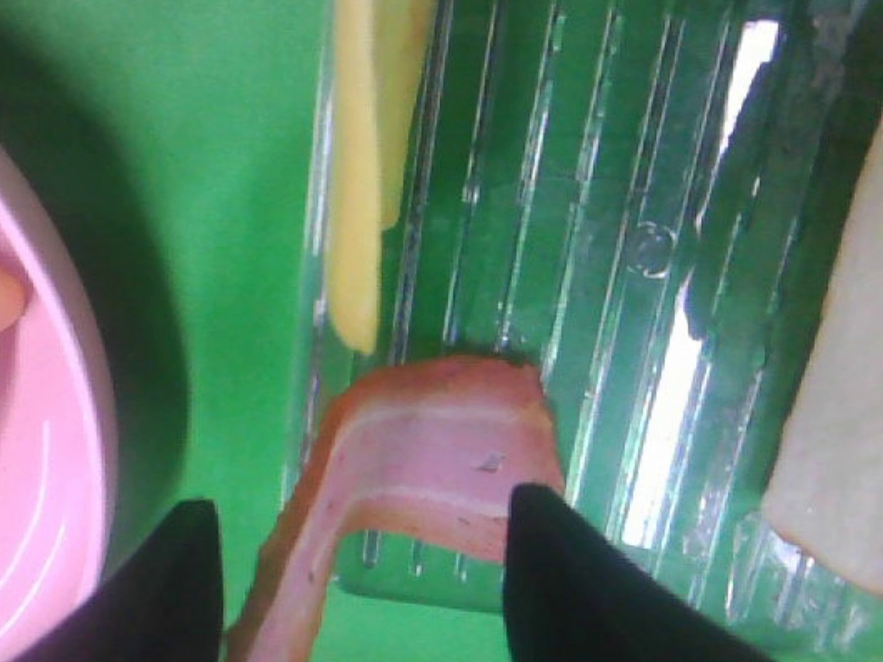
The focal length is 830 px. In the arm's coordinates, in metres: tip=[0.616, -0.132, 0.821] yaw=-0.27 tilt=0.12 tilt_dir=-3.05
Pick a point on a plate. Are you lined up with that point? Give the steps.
Plate: at (14, 551)
Going straight down, the gripper lands at: (376, 374)
Error right in the image ~ -0.087 m
Error up in the image ~ -0.053 m
Image right, in the arm's axes = (cos(yaw), sin(yaw)) = (cos(-0.27), sin(-0.27)) = (0.964, -0.267)
Image up, in the arm's axes = (-sin(yaw), cos(yaw)) = (0.267, 0.964)
Move = error right * image right + error up * image up = -0.087 * (0.964, -0.267) + (-0.053) * (0.267, 0.964) = (-0.098, -0.028) m
New position = tip + move = (0.616, -0.132) + (-0.098, -0.028) = (0.518, -0.160) m
Length of the move = sqrt((-0.098)**2 + (-0.028)**2) = 0.102 m
Lined up (within 0.02 m)? 0.102 >= 0.02, so no
